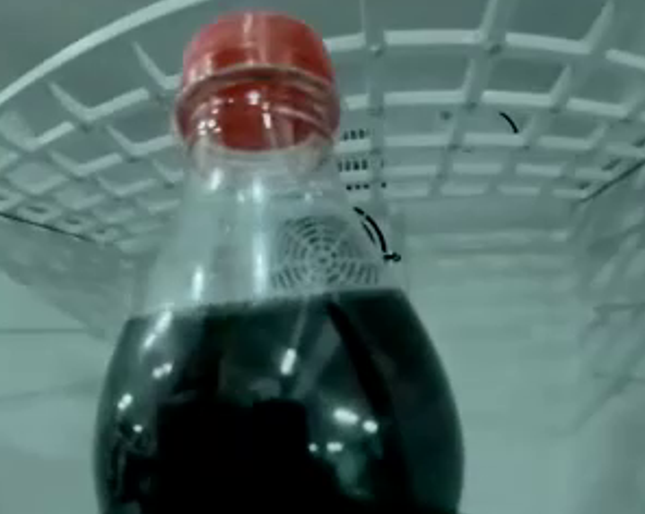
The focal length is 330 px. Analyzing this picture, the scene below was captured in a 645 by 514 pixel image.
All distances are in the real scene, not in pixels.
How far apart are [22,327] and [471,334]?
28.9cm

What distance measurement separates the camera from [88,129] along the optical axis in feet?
0.388

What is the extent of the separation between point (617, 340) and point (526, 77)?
0.565ft

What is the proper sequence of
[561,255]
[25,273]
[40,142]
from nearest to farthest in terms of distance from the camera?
[40,142] < [25,273] < [561,255]

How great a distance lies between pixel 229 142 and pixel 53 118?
206mm

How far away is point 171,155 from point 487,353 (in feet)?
0.706

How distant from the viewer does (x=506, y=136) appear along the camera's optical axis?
0.478 ft

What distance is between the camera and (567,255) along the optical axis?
0.204 m

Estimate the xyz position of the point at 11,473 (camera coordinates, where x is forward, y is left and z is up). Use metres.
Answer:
(0.121, 0.189, -0.115)

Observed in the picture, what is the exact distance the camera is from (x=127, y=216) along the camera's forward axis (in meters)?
0.205

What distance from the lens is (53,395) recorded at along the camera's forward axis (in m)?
0.170

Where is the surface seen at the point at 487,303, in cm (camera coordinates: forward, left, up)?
(20.8, -10.9, -2.7)

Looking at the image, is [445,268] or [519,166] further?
[445,268]

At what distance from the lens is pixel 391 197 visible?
0.210 m

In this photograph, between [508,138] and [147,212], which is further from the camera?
[147,212]

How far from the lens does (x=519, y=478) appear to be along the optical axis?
172 millimetres

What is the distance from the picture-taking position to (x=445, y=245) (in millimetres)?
220
